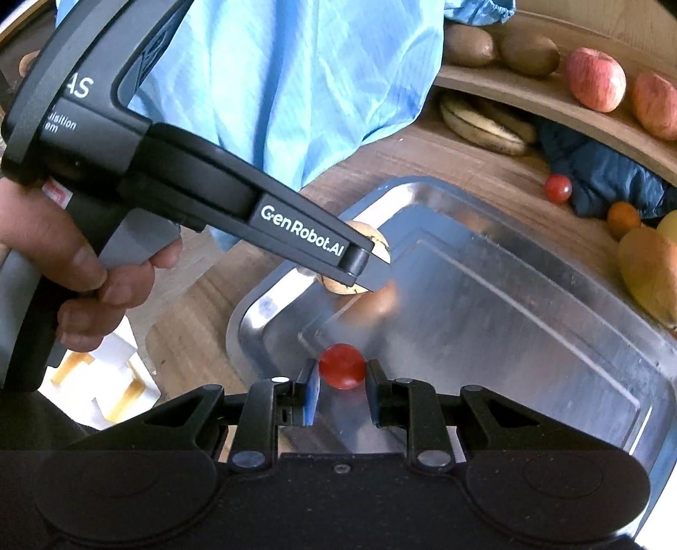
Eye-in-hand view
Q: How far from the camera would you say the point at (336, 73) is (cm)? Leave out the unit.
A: 25.0
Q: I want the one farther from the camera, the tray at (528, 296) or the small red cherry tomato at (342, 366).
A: tray
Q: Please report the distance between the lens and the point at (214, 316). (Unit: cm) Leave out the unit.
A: 23.2
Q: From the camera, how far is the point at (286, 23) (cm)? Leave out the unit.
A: 18.4
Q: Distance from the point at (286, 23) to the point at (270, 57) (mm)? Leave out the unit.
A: 38
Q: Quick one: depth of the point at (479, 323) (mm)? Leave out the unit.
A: 181
